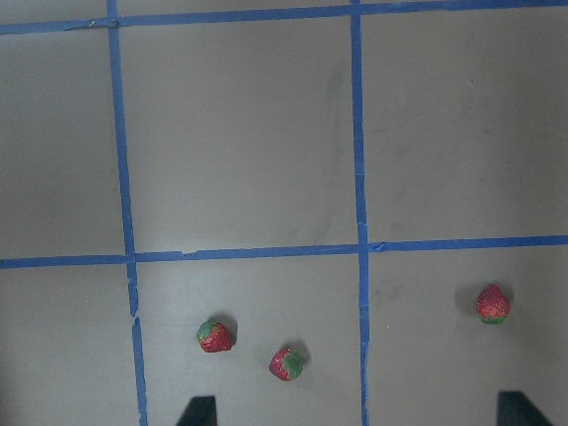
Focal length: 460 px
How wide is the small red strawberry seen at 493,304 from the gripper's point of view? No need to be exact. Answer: 3 cm
